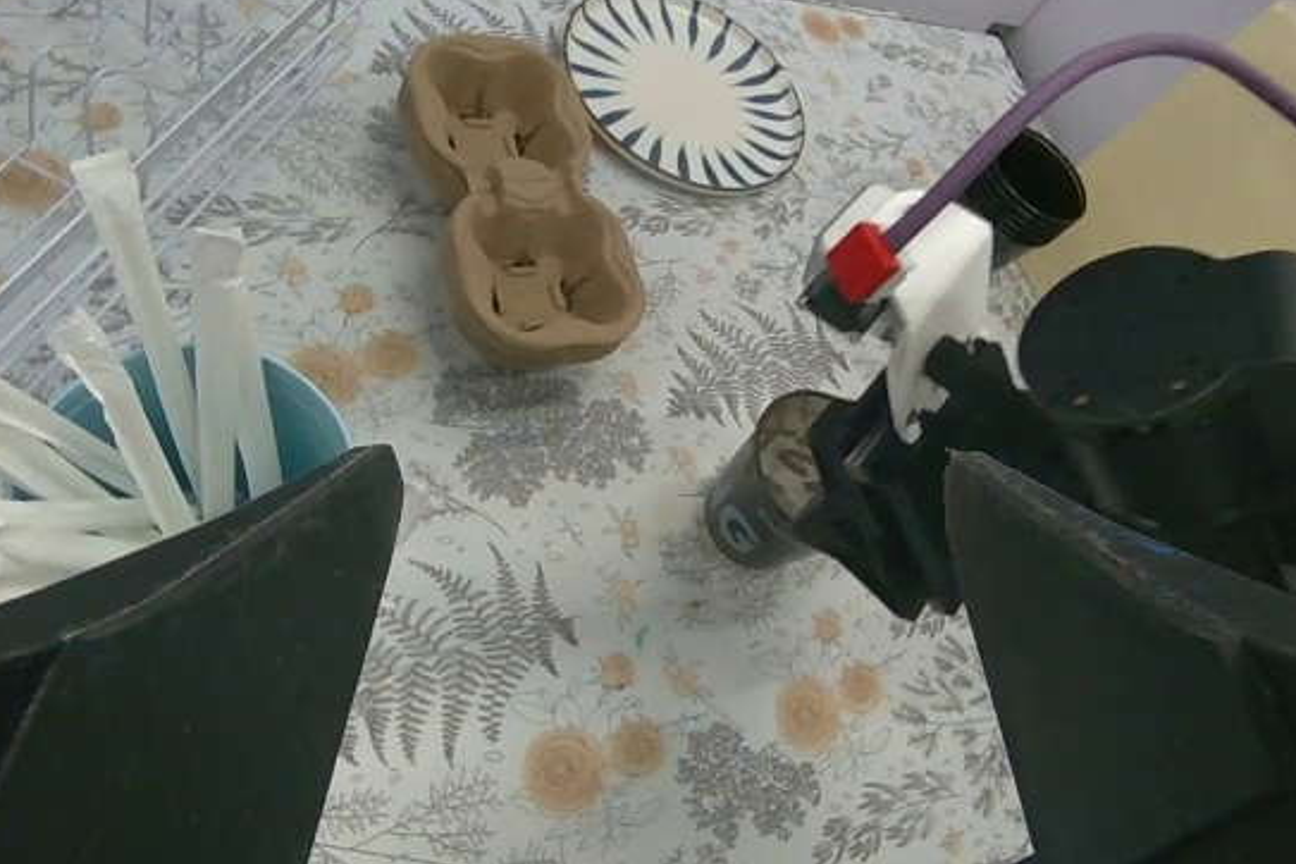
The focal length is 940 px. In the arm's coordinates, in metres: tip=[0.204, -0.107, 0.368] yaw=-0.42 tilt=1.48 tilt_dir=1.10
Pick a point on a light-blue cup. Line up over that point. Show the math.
Light-blue cup: at (306, 423)
Where the gripper would land: (326, 791)
Gap right in the image ≈ -0.049 m
Gap up in the image ≈ 0.104 m
Image right, in the arm's axes = (cos(yaw), sin(yaw)) = (cos(-0.42), sin(-0.42)) = (0.913, -0.408)
Image up, in the arm's axes = (-sin(yaw), cos(yaw)) = (0.408, 0.913)
Move = gap right × image right + gap up × image up = -0.049 × (0.913, -0.408) + 0.104 × (0.408, 0.913) = (-0.002, 0.115) m
Goal = tip + move = (0.204, -0.107) + (-0.002, 0.115) = (0.202, 0.008) m
Distance to move = √((-0.002)² + 0.115²) = 0.115 m
Lined up already (within 0.02 m)? 0.115 ≥ 0.02, so no
